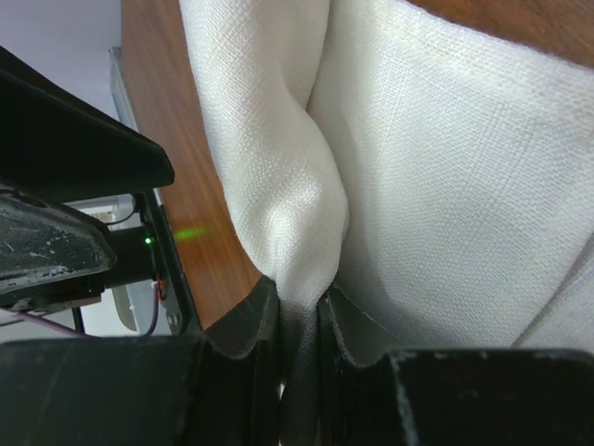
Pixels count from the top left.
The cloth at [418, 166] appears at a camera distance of 10.0 cm.
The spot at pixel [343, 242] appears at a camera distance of 13.3 cm.
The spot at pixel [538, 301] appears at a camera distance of 8.0 cm.
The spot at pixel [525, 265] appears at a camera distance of 8.1 cm.
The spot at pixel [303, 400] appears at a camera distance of 10.7 cm.
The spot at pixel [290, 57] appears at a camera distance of 11.3 cm.
